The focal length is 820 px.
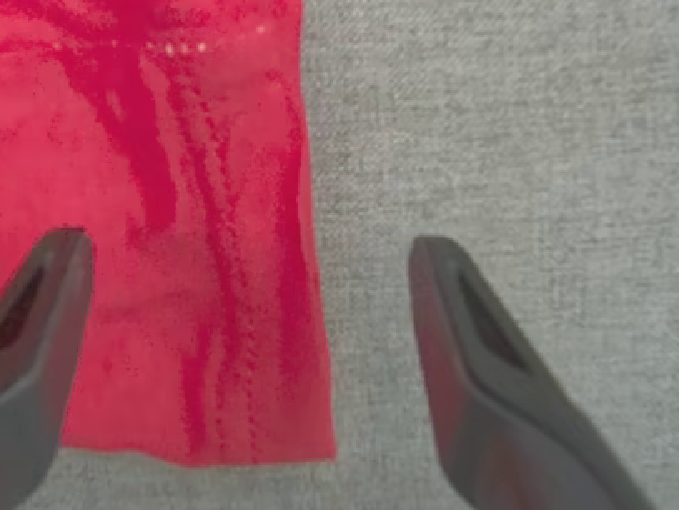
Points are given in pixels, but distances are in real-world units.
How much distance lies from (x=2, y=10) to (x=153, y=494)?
82 millimetres

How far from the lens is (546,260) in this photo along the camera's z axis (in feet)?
0.443

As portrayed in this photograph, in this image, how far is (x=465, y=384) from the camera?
0.084 m

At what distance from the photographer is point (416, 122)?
0.128 m

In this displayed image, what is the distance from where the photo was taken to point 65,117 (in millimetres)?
119

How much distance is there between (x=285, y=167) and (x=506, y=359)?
0.050 metres

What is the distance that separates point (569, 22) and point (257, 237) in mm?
58

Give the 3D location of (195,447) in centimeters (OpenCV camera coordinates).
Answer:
(-2.4, 3.2, 13.6)

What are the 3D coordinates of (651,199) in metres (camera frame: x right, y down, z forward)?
(0.048, -0.009, 0.135)

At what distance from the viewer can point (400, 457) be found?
140 mm

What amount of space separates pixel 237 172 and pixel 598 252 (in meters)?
0.058

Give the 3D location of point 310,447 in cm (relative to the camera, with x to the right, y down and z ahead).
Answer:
(-0.5, 3.1, 13.8)

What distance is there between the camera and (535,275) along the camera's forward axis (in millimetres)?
135

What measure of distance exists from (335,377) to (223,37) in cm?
5.7

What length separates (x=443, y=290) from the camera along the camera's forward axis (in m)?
0.096

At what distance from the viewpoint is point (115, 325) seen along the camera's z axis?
128mm

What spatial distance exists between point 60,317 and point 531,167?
0.078m

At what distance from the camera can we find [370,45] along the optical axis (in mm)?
124

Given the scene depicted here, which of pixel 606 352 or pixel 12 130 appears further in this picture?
pixel 606 352
